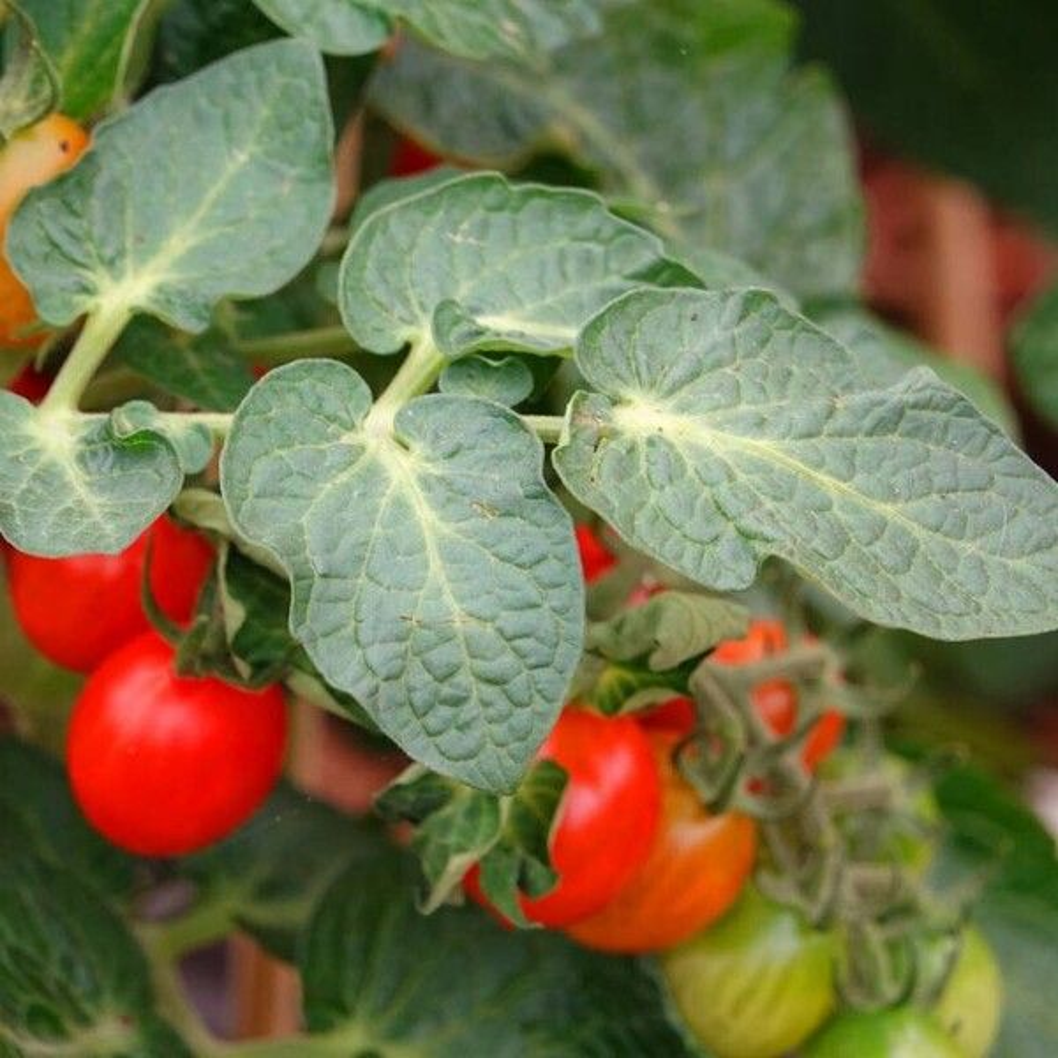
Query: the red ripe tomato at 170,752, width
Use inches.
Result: That'd be about 1.0 inches.
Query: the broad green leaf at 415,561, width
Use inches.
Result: That'd be about 1.2 inches.
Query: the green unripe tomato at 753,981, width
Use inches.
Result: That'd be about 0.8 inches.
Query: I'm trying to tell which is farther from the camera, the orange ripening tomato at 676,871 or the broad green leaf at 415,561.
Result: Farther: the orange ripening tomato
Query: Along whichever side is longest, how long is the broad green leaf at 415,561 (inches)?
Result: 1.8 inches, roughly.
